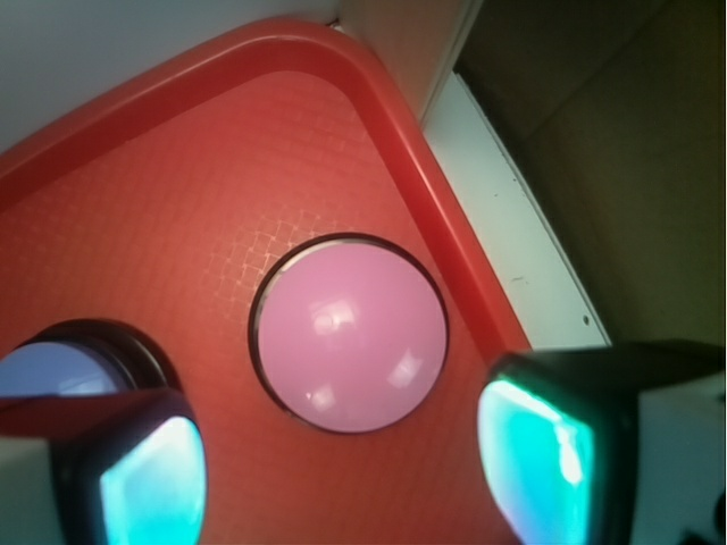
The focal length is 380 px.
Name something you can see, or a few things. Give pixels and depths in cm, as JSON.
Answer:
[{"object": "white ledge", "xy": [511, 216], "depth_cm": 18.2}]

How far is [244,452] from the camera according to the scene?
16.8cm

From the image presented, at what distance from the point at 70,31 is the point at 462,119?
17.9 centimetres

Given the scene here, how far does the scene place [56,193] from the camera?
179 millimetres

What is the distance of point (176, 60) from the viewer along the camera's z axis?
0.173m

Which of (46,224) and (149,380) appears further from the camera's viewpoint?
(46,224)

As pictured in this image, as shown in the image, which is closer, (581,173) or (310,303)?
(310,303)

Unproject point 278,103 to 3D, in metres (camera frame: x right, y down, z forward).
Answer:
(-0.033, -0.087, 0.185)

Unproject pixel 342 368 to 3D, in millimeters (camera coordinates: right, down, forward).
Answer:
(-1, 33, 136)

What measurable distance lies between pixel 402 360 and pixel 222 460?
3.87 inches

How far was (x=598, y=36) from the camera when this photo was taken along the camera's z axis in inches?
5.24

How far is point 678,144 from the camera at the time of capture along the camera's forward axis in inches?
4.89

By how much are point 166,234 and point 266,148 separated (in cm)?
6.4

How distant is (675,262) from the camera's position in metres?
0.145

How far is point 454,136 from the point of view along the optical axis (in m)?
0.187

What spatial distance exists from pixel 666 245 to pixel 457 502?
0.473 ft

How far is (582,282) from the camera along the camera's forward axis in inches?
7.16
